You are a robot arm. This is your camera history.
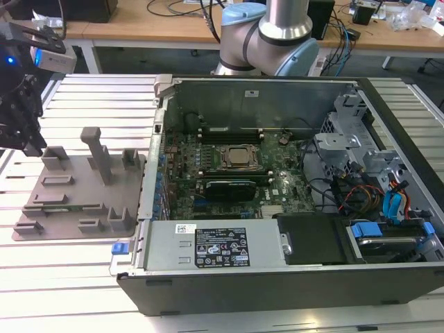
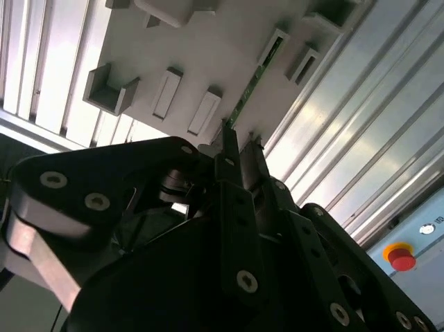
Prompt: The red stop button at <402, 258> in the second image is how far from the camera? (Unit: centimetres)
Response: Looks like 34.3 cm.

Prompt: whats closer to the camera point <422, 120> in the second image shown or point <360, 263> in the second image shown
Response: Point <360, 263> in the second image shown sits closer.

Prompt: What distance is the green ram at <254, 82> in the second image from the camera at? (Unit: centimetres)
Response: That's 28.6 cm.

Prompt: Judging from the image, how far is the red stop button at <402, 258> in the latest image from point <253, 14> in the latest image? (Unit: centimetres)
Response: Around 33.9 cm.

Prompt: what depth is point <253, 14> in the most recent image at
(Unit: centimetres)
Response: That's 25.9 cm.

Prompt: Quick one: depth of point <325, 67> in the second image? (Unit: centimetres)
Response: Maybe 28.5 cm.

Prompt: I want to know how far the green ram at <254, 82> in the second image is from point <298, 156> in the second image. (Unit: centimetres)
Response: Around 11.1 cm, point to point.

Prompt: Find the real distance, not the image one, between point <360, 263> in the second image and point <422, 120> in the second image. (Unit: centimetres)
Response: It comes to 28.2 cm.

